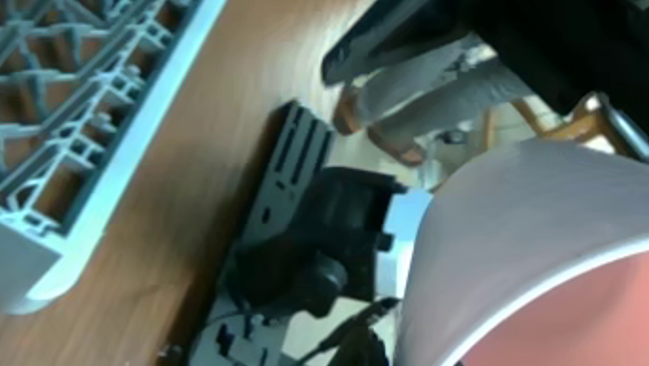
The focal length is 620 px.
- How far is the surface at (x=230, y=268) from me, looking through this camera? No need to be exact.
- I'd say 0.50 m.
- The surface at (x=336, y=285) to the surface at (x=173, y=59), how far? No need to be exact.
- approx 0.24 m
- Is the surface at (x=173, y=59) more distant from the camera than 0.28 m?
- Yep.
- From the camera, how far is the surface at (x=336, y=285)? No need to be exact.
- Maybe 0.42 m.
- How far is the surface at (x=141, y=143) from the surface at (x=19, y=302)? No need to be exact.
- ~0.14 m
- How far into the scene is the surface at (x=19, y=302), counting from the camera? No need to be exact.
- Maybe 0.39 m.
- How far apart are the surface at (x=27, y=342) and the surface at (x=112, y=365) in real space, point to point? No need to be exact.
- Approximately 0.06 m.
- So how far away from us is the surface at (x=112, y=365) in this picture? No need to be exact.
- It's about 0.44 m away.
